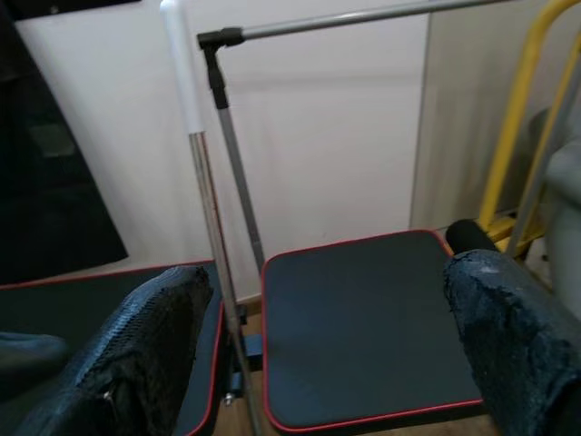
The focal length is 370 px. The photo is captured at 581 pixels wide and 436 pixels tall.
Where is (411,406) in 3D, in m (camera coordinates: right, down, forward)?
(0.132, 0.209, 0.399)

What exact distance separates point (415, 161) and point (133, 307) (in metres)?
0.929

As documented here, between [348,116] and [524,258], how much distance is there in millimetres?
726

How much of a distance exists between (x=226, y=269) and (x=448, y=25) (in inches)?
26.70

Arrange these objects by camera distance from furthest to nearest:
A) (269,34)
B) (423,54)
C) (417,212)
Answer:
(417,212) → (423,54) → (269,34)

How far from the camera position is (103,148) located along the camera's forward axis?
0.747m

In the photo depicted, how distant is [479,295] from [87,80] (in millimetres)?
766

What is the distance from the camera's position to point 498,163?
37.46 inches

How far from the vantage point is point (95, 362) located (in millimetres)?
62

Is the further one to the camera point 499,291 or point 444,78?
point 444,78

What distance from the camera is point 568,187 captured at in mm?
846

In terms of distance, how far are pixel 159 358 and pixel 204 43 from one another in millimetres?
569

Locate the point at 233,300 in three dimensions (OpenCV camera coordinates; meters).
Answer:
(-0.078, 0.119, 0.513)

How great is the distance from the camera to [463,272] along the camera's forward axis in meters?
0.087

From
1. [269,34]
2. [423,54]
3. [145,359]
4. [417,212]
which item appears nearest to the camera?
[145,359]

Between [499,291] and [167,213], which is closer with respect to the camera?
[499,291]

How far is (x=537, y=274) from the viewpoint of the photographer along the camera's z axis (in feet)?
3.404

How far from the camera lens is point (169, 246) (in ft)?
3.003

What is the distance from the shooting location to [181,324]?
0.275 feet

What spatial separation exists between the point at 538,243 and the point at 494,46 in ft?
1.794

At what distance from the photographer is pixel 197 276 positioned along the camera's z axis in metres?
0.097

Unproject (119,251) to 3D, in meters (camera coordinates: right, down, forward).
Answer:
(-0.392, 0.085, 0.847)

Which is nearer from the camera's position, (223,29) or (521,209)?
(223,29)
